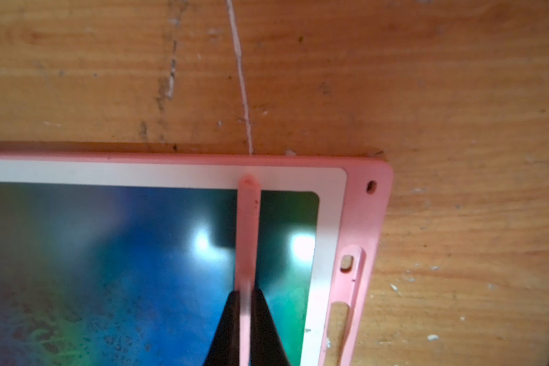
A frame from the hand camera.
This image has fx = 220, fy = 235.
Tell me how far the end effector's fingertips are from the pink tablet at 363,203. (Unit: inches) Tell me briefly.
The gap is 2.4 in.

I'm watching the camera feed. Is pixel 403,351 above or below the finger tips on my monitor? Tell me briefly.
In the frame, pixel 403,351 is below the finger tips.

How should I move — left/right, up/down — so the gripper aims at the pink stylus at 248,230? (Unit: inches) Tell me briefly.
Shift it 0.0 in to the left and 1.2 in up.

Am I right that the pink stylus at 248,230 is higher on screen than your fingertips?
Yes.

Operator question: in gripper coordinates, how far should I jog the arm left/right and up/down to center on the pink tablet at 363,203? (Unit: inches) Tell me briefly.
Go 1.7 in to the right and 1.7 in up.

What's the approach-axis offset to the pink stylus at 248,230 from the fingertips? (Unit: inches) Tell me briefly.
That'd be 0.3 in.

